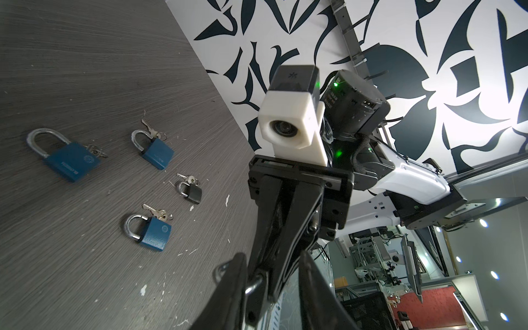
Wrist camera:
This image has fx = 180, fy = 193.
### Compute the distance from the fingertips to the small black padlock at <193, 195>. No need to be exact.
My estimate: 30cm.

### Sideways distance, fingertips to the larger blue padlock at <72, 161>? No need to be exact.
Looks like 23cm left.

### Along the approach direction, how far must the gripper still advance to reach the larger blue padlock at <72, 161>? No need to be exact.
13cm in the pointing direction.

